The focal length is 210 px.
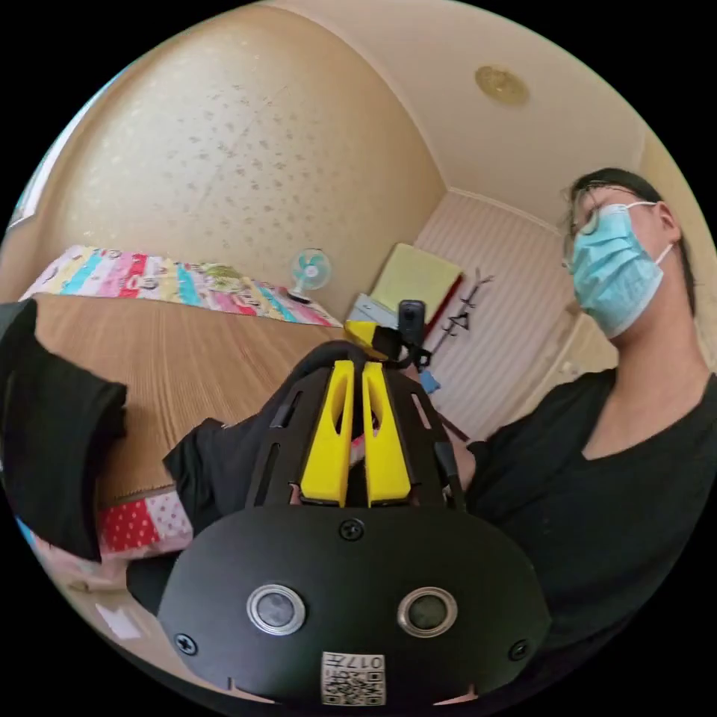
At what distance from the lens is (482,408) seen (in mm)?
2836

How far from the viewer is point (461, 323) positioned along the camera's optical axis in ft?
9.335

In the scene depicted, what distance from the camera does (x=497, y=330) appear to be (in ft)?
8.854

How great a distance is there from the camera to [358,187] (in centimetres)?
202.3

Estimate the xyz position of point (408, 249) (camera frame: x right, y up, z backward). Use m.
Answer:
(0.717, 1.817, -2.951)

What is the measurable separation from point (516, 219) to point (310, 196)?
323.0 centimetres

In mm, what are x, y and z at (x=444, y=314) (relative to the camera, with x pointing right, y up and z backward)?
(1238, 804, -3030)

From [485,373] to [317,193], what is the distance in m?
3.185

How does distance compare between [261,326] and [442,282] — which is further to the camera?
[442,282]

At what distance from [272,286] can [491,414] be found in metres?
3.353

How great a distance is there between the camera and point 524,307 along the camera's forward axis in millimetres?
2491

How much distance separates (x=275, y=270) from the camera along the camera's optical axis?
2040 millimetres

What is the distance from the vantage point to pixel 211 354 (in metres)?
0.707

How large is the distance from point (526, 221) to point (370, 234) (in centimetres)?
266.6

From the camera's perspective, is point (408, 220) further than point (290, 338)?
Yes

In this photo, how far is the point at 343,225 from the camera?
2.249 meters

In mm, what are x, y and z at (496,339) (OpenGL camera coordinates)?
(1947, 400, -2714)

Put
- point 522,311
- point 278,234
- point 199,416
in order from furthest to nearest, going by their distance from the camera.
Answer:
point 522,311, point 278,234, point 199,416

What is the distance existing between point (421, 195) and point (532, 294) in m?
2.335

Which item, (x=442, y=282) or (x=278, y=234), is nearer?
(x=278, y=234)

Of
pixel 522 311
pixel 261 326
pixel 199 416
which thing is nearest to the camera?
pixel 199 416

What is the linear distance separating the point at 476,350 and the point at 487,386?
1.821 ft

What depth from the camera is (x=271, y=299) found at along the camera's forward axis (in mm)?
1701
